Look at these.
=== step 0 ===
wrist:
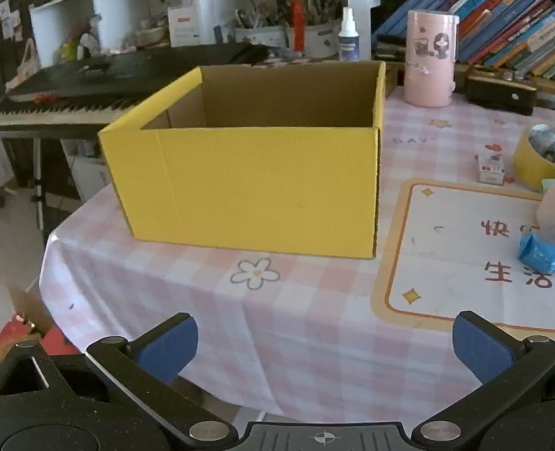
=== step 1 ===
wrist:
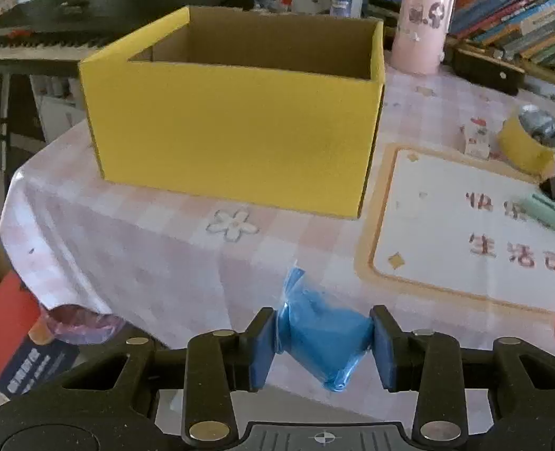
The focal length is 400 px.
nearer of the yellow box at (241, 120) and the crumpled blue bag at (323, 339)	The crumpled blue bag.
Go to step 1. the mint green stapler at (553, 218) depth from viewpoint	31.3 centimeters.
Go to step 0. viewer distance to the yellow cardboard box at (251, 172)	30.0 centimeters.
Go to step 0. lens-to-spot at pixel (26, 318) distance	101.9 centimeters.
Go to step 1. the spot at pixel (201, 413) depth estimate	6.8 centimeters.
